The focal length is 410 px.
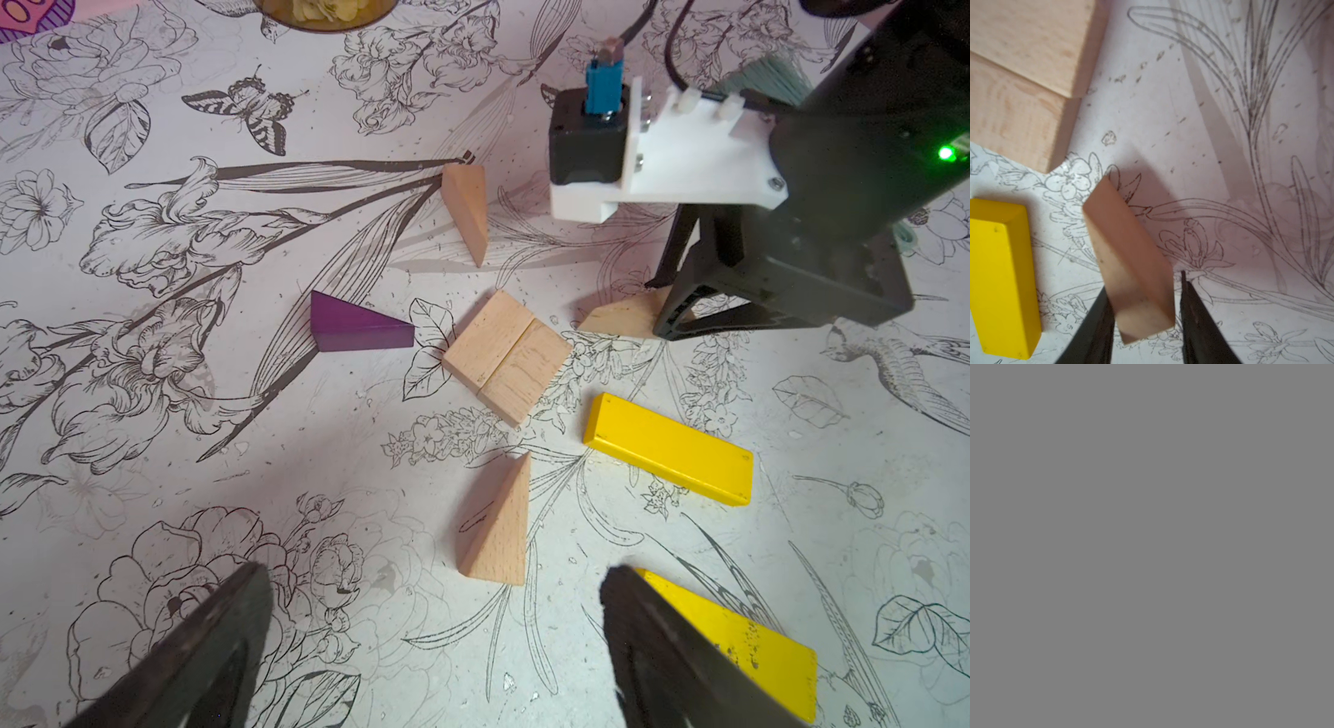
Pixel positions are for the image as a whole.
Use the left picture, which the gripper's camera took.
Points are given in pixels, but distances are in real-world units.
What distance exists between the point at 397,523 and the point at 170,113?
0.332 metres

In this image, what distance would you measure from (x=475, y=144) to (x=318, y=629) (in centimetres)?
32.4

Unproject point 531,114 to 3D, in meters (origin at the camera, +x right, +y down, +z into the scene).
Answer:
(0.037, -0.197, 0.347)

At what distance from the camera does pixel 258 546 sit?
0.668 feet

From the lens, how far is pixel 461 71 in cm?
35.1

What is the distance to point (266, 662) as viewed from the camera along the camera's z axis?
7.41 inches

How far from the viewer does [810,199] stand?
17.7 cm

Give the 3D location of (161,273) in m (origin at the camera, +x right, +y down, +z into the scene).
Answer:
(-0.210, -0.055, 0.242)

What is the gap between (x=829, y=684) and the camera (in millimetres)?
237

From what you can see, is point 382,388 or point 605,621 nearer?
point 605,621

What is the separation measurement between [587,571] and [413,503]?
101 mm

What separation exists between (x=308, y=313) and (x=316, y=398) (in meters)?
0.055

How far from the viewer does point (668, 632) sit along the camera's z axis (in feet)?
0.249

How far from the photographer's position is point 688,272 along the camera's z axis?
215 mm

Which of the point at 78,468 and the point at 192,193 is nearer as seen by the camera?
the point at 78,468

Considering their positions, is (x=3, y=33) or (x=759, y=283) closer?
(x=759, y=283)

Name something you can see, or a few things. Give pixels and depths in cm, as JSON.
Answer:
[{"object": "purple wedge", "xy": [357, 321], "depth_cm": 22.4}, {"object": "square", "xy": [515, 359], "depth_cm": 25.0}, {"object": "beige wedge", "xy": [498, 523], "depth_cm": 20.2}]

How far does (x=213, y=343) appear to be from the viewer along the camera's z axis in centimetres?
23.3
